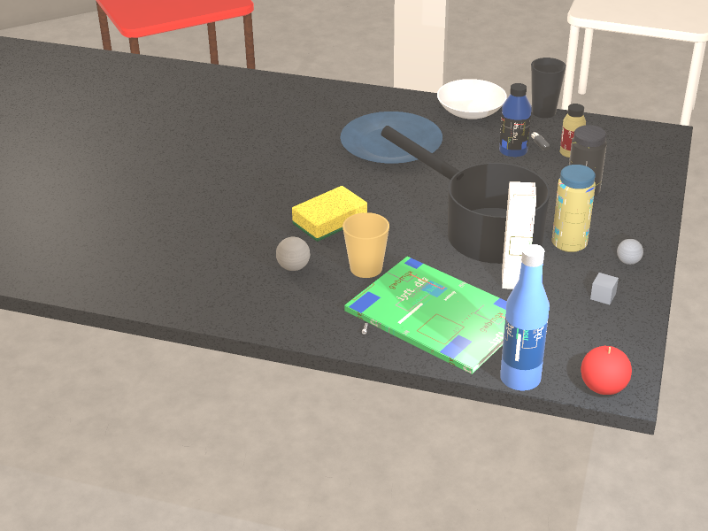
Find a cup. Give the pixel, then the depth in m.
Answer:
[546, 86], 2.271 m

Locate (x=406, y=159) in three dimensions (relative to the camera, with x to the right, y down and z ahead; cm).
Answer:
(9.9, -20.0, 217.1)

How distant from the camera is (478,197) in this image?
204.0 cm

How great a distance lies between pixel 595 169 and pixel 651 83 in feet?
7.544

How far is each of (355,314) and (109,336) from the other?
142.3 cm

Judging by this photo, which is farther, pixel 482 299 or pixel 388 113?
pixel 388 113

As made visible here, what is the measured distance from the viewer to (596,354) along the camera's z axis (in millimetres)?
1647

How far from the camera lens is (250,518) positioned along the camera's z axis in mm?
2567

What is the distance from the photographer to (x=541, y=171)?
85.06 inches

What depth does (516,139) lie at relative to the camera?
7.151 ft

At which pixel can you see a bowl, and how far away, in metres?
(472, 98), 2.378 metres

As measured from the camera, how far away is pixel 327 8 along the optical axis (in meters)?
4.748

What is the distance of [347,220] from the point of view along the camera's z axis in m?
1.885

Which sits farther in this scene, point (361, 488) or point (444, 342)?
point (361, 488)

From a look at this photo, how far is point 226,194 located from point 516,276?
22.71 inches

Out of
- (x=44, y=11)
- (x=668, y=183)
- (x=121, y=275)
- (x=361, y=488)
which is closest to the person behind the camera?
(x=121, y=275)

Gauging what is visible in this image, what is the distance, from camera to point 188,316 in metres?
1.826

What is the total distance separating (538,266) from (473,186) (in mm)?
478

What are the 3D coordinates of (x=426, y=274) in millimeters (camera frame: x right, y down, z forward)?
(118, 15, 1887)
